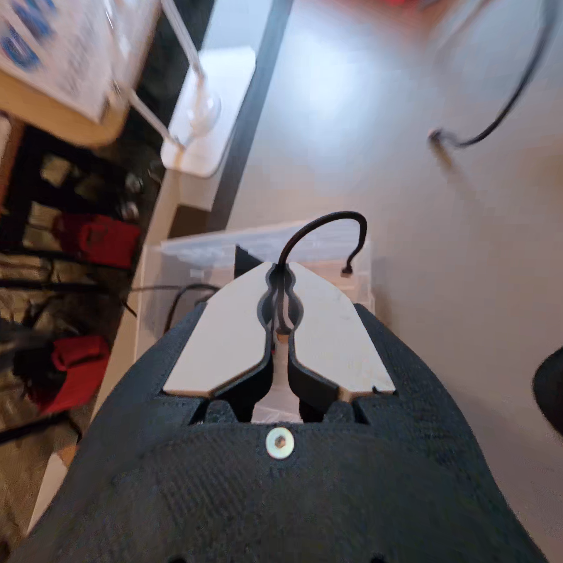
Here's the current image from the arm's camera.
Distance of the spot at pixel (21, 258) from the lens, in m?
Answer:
2.530 m
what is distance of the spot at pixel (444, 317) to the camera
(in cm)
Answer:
25.6 cm
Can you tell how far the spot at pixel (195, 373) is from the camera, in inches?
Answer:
2.7 in
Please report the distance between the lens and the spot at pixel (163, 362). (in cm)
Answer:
7.1 cm
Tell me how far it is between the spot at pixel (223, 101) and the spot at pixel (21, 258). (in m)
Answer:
3.405 m
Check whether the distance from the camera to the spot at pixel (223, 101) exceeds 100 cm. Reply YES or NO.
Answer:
NO
